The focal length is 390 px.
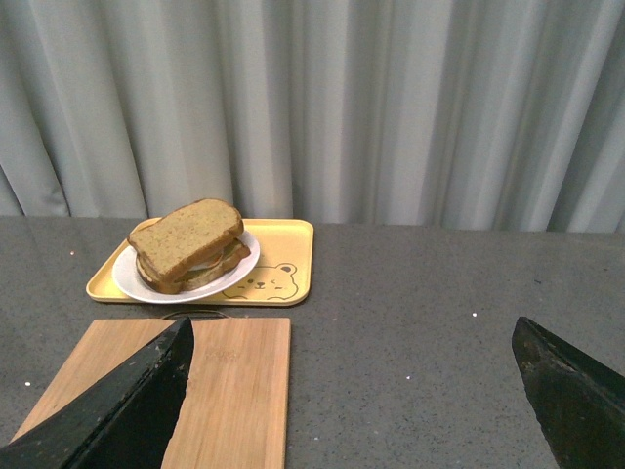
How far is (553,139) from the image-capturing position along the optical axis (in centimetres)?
63.5

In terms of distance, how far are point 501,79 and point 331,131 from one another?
10.84 inches

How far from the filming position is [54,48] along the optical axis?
0.568 m

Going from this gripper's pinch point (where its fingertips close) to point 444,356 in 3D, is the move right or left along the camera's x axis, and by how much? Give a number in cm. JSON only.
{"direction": "right", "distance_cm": 14.4}

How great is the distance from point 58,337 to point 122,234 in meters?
0.254

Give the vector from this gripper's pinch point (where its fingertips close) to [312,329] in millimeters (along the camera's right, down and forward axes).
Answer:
(-9, 89, 382)

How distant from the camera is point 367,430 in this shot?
366 millimetres

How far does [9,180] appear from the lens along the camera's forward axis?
0.702 metres

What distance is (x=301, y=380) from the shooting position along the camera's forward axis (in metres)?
0.415

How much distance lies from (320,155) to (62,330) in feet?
1.547

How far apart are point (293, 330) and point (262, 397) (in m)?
0.118

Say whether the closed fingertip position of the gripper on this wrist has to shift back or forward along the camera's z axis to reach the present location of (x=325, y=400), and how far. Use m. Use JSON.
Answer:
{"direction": "forward", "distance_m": 0.295}

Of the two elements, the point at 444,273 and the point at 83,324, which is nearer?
the point at 83,324

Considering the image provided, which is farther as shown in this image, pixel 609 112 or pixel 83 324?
pixel 609 112

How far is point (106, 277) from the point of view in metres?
0.575

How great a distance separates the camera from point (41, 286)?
0.563 meters

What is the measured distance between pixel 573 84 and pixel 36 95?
86.1 centimetres

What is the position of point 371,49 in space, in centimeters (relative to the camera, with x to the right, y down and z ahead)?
(9.3, -30.2, 61.4)

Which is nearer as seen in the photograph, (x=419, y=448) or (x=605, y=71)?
(x=419, y=448)

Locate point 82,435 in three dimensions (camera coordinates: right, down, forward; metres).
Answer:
(-0.037, 0.031, 0.062)

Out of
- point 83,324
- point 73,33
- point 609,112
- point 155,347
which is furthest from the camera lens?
point 609,112

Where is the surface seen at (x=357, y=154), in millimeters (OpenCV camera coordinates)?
(80, -150, 692)

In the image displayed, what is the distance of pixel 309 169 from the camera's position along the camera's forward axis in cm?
72.2

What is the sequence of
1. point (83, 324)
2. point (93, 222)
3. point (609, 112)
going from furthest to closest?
1. point (93, 222)
2. point (609, 112)
3. point (83, 324)

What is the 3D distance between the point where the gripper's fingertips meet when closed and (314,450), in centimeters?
30.1

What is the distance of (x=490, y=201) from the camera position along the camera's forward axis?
27.59 inches

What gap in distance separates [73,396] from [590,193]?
81.3cm
